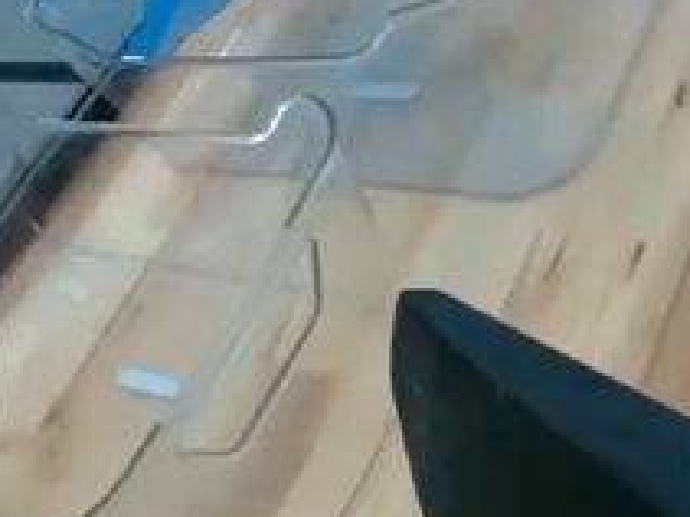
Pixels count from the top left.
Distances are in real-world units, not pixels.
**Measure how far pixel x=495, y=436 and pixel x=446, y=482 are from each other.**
0.4 inches

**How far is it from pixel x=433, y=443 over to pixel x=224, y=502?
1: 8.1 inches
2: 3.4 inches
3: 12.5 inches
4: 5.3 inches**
3

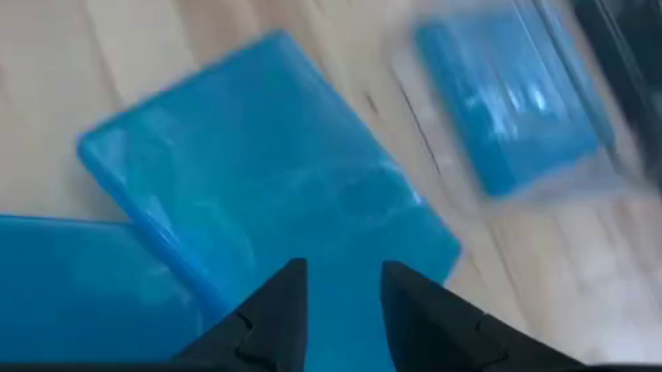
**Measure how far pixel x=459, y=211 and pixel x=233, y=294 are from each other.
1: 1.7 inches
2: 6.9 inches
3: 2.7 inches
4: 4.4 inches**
2

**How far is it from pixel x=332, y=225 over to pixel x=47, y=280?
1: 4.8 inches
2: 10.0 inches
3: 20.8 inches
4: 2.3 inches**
1

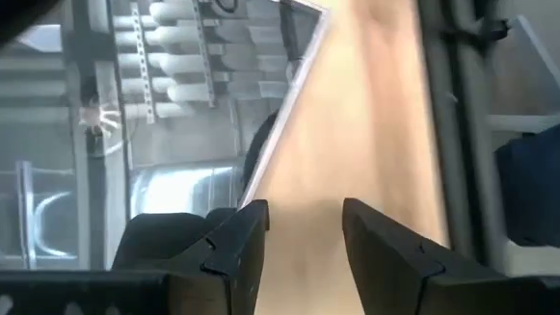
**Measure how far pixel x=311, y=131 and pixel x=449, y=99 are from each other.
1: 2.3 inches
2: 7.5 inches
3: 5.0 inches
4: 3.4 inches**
1

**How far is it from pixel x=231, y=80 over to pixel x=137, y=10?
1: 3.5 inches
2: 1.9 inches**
2

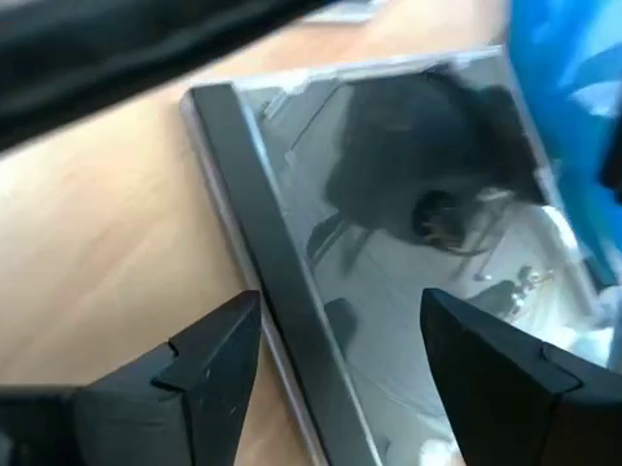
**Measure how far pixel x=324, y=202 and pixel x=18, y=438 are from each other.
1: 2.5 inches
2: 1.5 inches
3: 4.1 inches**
3

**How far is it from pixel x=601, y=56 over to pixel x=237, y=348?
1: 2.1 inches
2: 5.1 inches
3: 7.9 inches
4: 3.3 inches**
3

